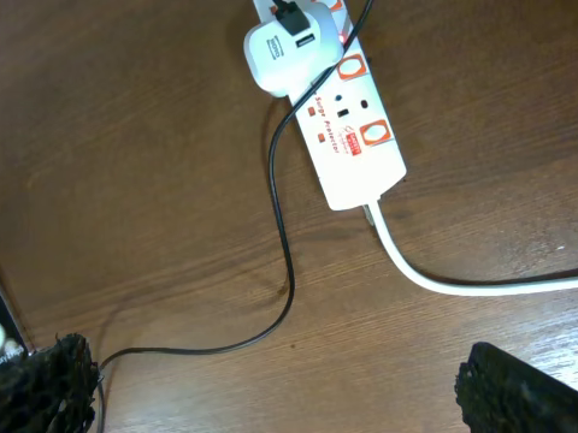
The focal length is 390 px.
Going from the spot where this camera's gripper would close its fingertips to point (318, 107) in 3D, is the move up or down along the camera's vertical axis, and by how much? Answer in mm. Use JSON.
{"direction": "up", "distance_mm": 120}

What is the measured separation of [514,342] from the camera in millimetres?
314

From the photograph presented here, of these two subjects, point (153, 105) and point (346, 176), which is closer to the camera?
point (346, 176)

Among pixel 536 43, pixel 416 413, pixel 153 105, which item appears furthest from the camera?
pixel 153 105

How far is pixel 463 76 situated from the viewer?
307 mm

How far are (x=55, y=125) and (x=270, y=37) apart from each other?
25.8cm

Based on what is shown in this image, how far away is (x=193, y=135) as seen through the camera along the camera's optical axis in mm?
361

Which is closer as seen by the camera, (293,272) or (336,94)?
(336,94)

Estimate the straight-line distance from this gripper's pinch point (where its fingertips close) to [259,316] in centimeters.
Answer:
27.2

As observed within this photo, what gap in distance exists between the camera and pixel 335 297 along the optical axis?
1.125 ft

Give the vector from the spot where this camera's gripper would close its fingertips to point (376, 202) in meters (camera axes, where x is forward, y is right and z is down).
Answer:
(0.218, 0.071, -0.046)

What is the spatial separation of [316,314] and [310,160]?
0.446ft

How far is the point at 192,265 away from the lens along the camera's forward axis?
0.37 m

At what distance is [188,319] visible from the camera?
37.6 cm

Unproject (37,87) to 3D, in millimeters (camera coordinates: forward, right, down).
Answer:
(397, -261, -134)

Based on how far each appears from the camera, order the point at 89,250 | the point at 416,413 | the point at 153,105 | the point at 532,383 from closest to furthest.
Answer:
1. the point at 532,383
2. the point at 416,413
3. the point at 153,105
4. the point at 89,250

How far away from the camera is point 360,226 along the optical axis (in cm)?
33.4

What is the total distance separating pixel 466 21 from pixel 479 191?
13.4 cm

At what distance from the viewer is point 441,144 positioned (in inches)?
12.36

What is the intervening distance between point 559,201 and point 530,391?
28.3 cm

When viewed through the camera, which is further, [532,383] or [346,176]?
[346,176]

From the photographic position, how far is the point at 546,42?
293 millimetres

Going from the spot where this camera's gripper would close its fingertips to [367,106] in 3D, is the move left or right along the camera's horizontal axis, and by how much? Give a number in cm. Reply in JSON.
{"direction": "right", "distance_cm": 6.2}

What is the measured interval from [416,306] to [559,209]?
13.1 cm

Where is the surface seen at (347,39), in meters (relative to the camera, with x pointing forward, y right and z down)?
(0.297, 0.044, -0.135)

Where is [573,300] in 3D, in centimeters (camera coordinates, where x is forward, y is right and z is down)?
(30.3, 21.9, 6.4)

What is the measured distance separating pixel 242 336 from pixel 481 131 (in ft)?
0.89
